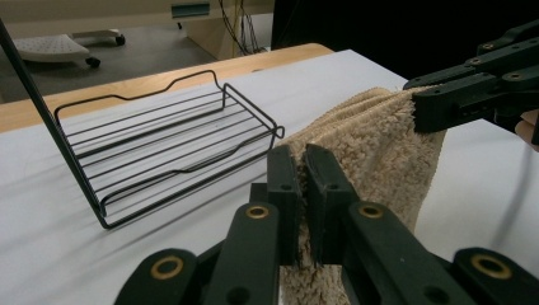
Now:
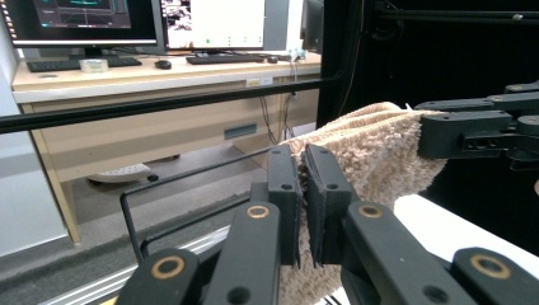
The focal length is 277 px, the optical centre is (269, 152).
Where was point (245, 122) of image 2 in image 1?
[197, 1]
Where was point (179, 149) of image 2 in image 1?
[116, 23]
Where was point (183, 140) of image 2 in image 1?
[121, 12]
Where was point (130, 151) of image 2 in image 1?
[53, 16]
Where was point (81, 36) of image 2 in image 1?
out of view
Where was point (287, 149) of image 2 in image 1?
moved
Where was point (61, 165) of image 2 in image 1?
out of view
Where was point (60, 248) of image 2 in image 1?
out of view
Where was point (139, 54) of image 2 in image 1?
out of view
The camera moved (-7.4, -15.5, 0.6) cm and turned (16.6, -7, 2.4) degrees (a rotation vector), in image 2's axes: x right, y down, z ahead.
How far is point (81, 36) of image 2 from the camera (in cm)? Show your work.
Match in image 1: out of view, so can't triangulate
Estimated depth ~ 129.2 cm
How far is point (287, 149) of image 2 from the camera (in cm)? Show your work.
Match in image 1: it moved, so can't triangulate
Estimated depth ~ 11.3 cm
